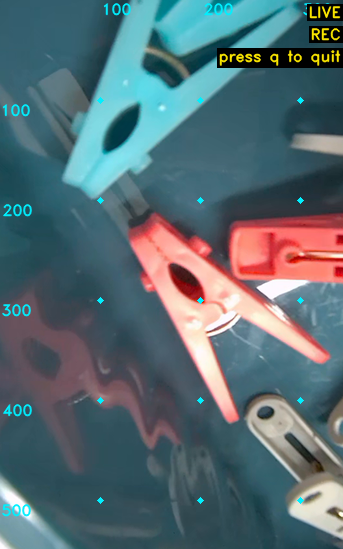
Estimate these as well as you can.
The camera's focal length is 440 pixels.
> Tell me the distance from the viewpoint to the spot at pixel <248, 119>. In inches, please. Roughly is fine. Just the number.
4
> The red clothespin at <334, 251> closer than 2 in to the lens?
No.
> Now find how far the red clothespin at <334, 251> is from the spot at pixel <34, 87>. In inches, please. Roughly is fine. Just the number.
3
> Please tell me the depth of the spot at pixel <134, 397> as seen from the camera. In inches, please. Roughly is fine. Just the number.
4
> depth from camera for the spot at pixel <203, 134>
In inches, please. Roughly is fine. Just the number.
4
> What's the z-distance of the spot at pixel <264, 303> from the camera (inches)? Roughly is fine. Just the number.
4
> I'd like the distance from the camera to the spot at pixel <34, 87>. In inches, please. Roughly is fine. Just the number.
4
